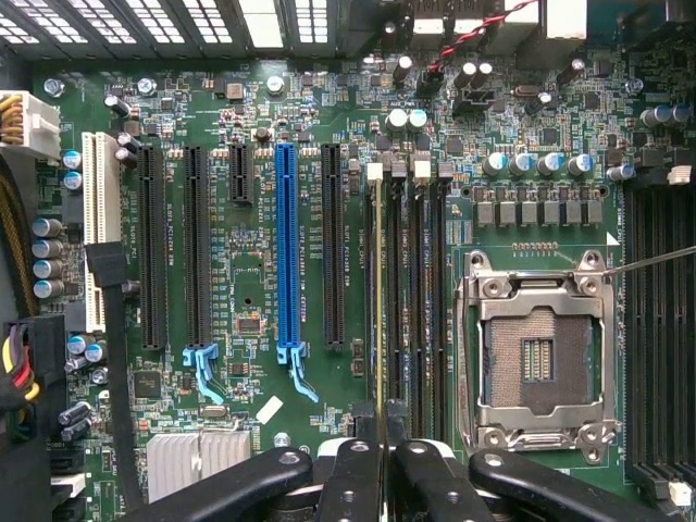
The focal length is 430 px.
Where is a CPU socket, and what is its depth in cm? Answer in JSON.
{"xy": [535, 339], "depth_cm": 20.1}
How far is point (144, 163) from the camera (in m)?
0.19
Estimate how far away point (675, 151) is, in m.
0.20
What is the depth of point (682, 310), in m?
0.20
